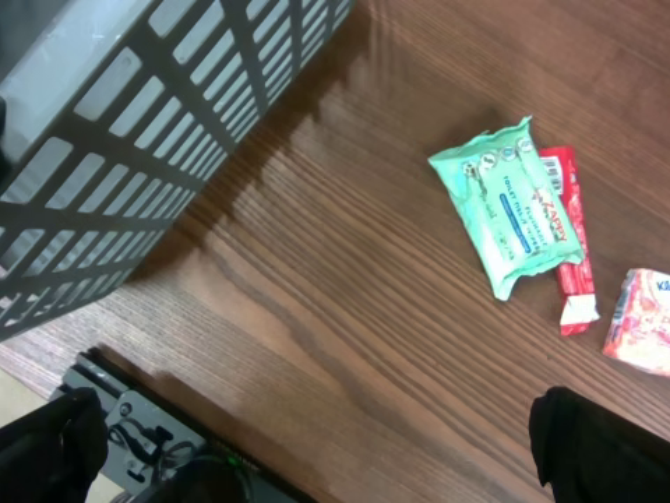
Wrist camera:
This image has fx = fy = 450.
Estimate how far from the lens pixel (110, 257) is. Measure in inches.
10.4in

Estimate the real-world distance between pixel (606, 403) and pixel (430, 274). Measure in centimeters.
17.8cm

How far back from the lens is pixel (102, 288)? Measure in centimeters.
29.6cm

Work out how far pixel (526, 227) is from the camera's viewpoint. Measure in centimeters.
34.4cm

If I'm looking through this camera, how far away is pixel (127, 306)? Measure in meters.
0.375m

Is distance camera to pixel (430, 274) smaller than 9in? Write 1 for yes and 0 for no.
0

